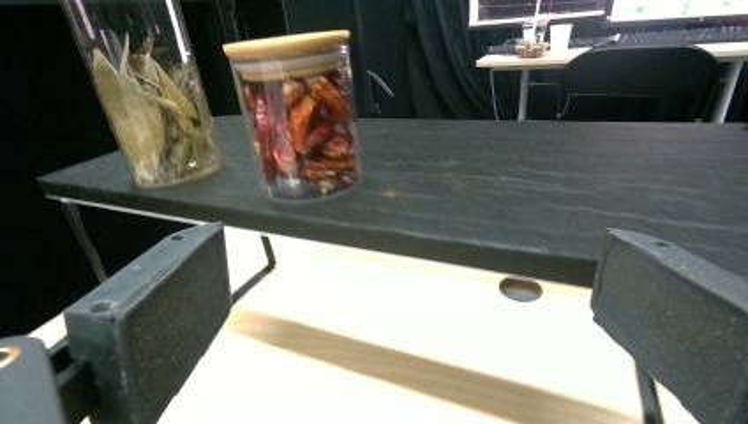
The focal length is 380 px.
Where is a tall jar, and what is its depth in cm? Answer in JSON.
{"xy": [127, 30], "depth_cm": 22.6}
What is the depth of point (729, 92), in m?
1.437
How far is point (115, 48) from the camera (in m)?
0.227
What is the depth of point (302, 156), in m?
0.209
